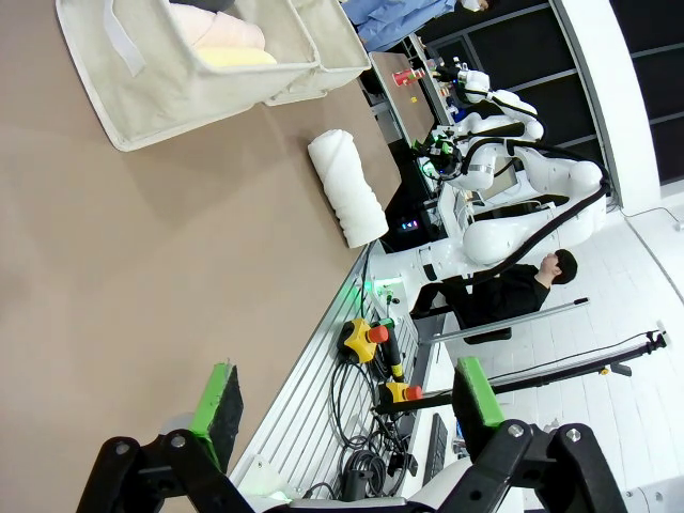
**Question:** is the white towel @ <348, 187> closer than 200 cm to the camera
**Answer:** Yes.

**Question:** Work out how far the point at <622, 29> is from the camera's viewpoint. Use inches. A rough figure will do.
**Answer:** About 109 in from the camera.

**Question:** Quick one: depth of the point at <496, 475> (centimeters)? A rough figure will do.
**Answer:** 8 cm, roughly.

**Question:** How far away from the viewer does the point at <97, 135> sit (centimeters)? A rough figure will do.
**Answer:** It's about 31 cm away.

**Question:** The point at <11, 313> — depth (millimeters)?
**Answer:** Maybe 209 mm.

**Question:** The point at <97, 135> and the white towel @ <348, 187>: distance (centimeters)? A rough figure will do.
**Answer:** Roughly 43 cm in a straight line.

